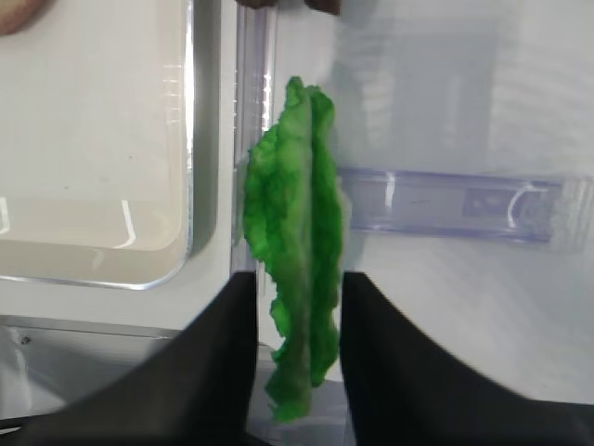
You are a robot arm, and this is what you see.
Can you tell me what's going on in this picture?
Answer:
Two dark gripper fingers are at a green, leaf-like item above a pale surface, with a cream tray on the left and clear plastic pieces on the right.
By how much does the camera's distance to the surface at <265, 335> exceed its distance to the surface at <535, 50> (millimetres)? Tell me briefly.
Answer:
My estimate is 52 mm.
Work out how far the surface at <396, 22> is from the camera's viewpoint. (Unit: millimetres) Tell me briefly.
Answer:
The depth is 216 mm.
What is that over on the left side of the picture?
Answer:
It's a shallow cream-coloured tray with a rounded corner and a raised rim.
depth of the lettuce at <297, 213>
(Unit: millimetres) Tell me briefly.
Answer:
118 mm from the camera.
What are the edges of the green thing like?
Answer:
Wavy and ruffled
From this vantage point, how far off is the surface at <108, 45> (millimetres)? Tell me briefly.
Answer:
220 mm from the camera.
